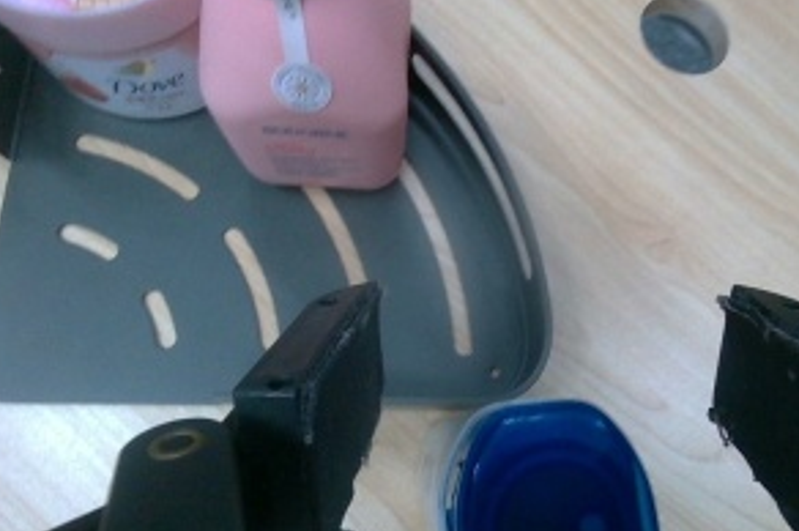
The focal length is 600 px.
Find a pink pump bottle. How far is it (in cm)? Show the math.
Pixel: (313, 127)
Edge pixels: (201, 80), (406, 80)
Size in the image = 406 − 201 = 205 px
True size ≈ 6.5 cm
Depth = focal length × true size ÷ size in the image = 600 × 6.5 ÷ 205 = 19.0 cm
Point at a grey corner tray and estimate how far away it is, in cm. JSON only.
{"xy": [75, 346], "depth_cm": 23.5}
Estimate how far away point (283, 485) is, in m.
0.072
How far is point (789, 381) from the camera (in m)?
0.082
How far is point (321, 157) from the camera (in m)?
0.224
